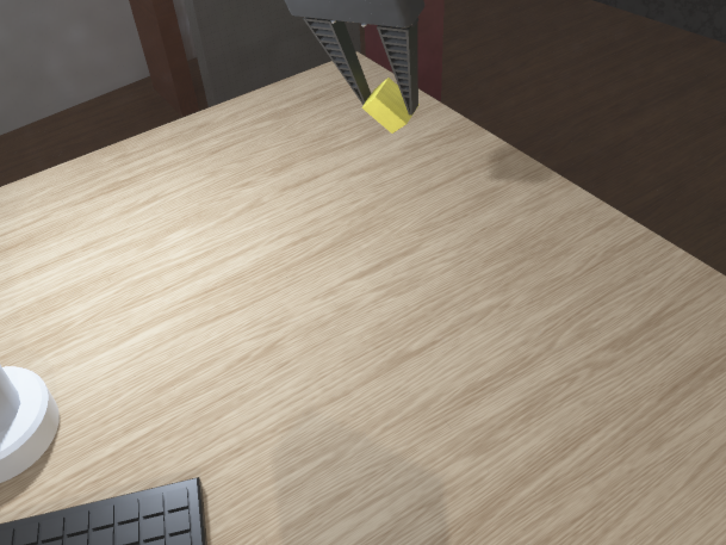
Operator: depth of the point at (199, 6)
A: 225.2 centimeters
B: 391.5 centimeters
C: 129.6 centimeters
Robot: A
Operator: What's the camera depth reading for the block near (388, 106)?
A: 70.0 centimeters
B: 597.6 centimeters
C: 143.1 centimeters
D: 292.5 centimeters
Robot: A
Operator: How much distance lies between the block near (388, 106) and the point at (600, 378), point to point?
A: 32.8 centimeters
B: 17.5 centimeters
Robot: A
